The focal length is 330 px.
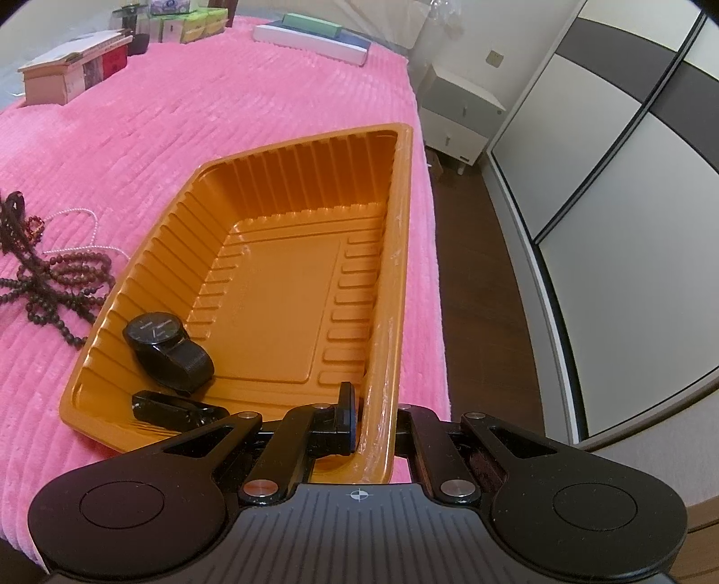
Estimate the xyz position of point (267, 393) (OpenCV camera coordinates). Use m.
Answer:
(-0.058, 0.053, 0.203)

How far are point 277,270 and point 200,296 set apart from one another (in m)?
0.07

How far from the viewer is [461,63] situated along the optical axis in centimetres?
145.6

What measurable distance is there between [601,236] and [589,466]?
125.0 centimetres

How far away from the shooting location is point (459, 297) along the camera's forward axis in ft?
3.90

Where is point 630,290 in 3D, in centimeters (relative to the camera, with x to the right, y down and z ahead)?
(85.5, -5.9, 79.9)

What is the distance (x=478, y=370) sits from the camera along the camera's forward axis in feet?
3.40

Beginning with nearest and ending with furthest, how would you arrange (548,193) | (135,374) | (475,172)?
(135,374)
(548,193)
(475,172)

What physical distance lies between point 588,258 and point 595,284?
0.11 m

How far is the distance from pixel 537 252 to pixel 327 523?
1.51 meters

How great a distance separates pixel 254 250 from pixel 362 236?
0.10m

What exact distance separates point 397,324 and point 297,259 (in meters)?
0.16

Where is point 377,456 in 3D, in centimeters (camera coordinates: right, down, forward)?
(0.6, 4.5, 9.6)

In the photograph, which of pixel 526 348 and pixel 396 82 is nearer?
pixel 396 82

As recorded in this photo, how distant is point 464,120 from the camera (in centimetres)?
145.5

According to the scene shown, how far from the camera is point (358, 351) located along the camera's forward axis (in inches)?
8.14

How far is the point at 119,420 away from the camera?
0.571 feet

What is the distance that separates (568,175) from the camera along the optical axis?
1.14 meters

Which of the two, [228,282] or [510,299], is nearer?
[228,282]

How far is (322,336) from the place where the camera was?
0.22 meters

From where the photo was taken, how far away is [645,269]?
2.442 feet

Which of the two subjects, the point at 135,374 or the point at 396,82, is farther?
the point at 396,82

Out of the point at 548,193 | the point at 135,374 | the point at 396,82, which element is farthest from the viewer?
the point at 548,193
